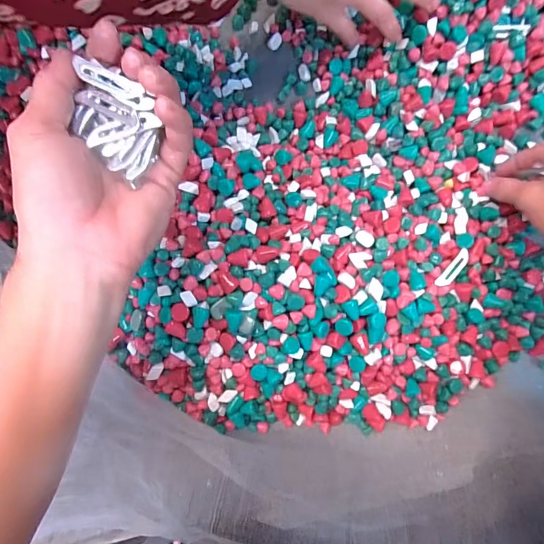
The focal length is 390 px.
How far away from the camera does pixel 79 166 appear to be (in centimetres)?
18.4

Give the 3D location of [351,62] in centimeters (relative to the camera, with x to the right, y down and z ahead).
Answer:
(7.8, -20.6, 39.1)

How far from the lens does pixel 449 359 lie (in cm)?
34.5

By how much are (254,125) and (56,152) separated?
23.3cm

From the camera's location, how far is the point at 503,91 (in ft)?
1.207

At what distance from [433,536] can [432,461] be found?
0.060m

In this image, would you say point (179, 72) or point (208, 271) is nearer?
point (208, 271)

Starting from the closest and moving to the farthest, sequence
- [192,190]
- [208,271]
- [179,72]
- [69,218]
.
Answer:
[69,218] < [208,271] < [192,190] < [179,72]

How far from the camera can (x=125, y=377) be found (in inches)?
12.53

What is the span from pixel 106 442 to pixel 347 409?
0.208m

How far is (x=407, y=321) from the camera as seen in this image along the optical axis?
1.082 ft

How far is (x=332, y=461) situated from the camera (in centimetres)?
35.2

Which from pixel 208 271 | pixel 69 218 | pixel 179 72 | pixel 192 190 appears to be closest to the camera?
pixel 69 218

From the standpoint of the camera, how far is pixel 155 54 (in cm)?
37.3

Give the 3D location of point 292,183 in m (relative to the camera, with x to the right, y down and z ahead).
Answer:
(0.019, -0.080, 0.360)

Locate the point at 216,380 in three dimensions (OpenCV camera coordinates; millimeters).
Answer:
(-46, 90, 324)

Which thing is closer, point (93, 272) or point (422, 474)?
point (93, 272)

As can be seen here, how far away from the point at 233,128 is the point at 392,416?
30.1 cm

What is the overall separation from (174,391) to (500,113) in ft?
1.290

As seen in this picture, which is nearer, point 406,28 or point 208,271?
point 208,271

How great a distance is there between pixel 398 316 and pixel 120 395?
0.240m

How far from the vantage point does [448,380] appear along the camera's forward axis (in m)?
0.351

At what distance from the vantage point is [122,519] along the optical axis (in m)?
0.330
